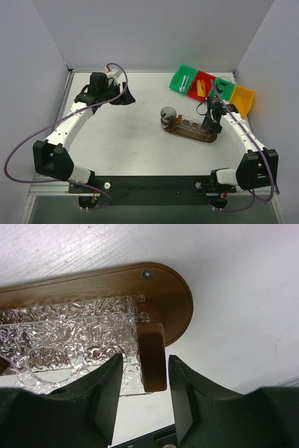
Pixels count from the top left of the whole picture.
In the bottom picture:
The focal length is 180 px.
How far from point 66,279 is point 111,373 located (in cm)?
12.7

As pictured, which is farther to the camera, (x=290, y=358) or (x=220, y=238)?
(x=290, y=358)

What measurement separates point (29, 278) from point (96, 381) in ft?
0.593

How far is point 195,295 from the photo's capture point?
0.223m

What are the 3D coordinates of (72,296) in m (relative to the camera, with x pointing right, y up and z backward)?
(-0.079, 0.040, -0.190)

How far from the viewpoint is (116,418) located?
0.307 metres

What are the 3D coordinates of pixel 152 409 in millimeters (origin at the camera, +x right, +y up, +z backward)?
(7, -123, -303)

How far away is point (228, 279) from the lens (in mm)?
217

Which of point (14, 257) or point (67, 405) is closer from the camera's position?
point (67, 405)

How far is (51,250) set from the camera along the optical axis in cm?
19.3

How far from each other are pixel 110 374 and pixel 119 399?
0.206 m

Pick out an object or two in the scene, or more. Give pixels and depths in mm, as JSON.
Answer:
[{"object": "tray", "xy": [175, 298], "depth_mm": 197}]

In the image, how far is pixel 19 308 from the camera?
0.193m

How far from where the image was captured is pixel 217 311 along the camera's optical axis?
0.234 meters

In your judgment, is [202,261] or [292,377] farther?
[292,377]

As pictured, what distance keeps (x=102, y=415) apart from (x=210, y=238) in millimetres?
202

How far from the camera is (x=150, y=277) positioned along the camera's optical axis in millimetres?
186

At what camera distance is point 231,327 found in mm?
246
